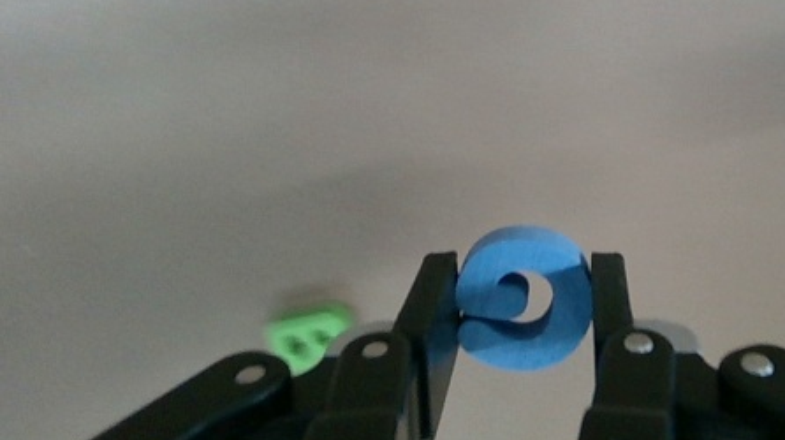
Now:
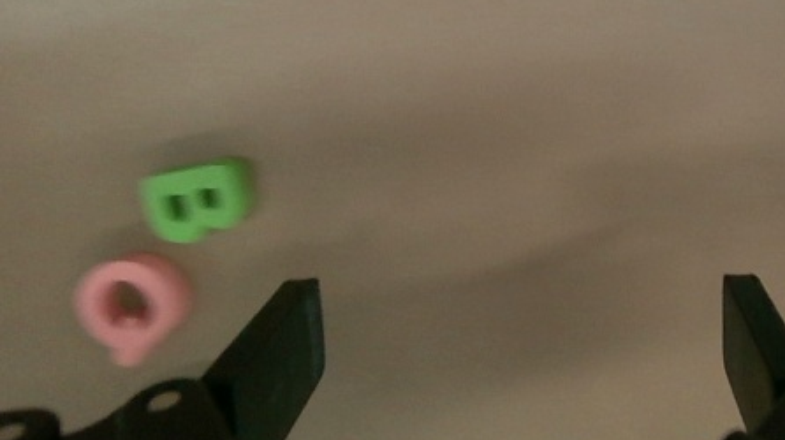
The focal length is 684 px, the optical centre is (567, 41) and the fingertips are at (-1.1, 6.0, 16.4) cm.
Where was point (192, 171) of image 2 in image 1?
[307, 317]
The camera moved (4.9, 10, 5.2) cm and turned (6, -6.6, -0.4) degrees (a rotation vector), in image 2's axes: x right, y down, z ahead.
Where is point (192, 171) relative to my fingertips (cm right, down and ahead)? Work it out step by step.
Match in image 1: (307, 317)
Lens distortion: small
Corrected for the turn = (307, 317) rotated by (-6, 6.6, 0.4) degrees = (381, 390)
Shift in y = 390 - 171 = 219 px
Pixels from centre = 390 - 41 = 349 px
Depth = (focal length * move down - pixels from centre * move ahead) / shift = (684 * 10 - 349 * 5.2) / 219 = (6840 - 1814.8) / 219 = 5025.2 / 219 = 22.9 cm
Right of the camera = (x - centre x) * depth / focal length = (192 - 567) * 22.9 / 684 = -12.6 cm
Down from the camera = (y - centre y) * depth / focal length = (171 - 41) * 22.9 / 684 = 4.4 cm
Offset = (right, down, depth) - fingertips = (-12.6, 4.4, 22.9) - (-1.1, 6.0, 16.4) = (-11.5, -1.6, 6.5) cm
Between the fingers? no
